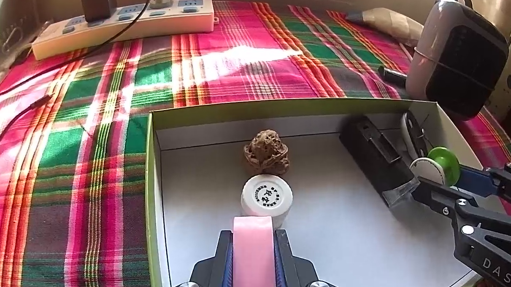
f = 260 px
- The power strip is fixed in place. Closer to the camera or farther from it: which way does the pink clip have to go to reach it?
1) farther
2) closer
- 1) farther
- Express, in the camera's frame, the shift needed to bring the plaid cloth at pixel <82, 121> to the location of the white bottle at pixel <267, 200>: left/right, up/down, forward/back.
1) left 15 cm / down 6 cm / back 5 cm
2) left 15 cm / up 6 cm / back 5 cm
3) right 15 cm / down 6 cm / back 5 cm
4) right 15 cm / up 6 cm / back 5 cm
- 3) right 15 cm / down 6 cm / back 5 cm
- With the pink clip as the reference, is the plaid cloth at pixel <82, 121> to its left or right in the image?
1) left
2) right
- 1) left
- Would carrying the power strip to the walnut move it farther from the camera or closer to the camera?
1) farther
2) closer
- 2) closer
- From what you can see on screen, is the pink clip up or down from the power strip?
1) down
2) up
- 1) down
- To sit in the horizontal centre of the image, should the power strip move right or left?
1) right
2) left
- 1) right
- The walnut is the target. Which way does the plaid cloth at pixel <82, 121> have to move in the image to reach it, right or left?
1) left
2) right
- 2) right
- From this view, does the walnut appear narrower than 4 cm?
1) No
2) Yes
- 2) Yes
